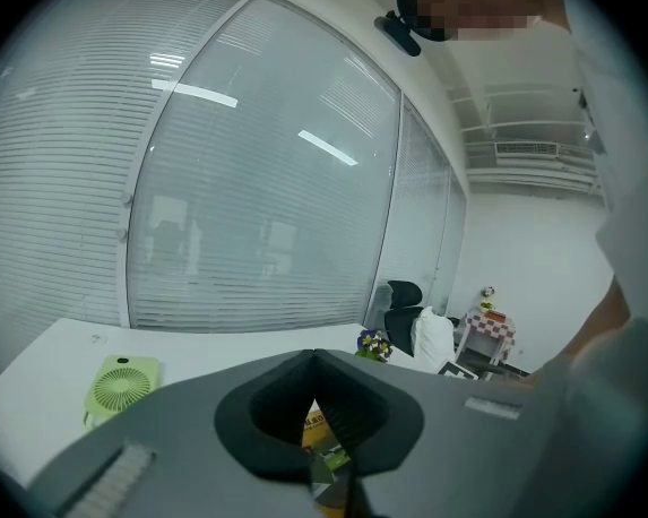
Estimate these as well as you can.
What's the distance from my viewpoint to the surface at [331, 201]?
Somewhere near 0.690 m.

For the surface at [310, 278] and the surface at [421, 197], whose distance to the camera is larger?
The surface at [421, 197] is the farther one.

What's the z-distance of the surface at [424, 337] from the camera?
0.798 m, roughly.

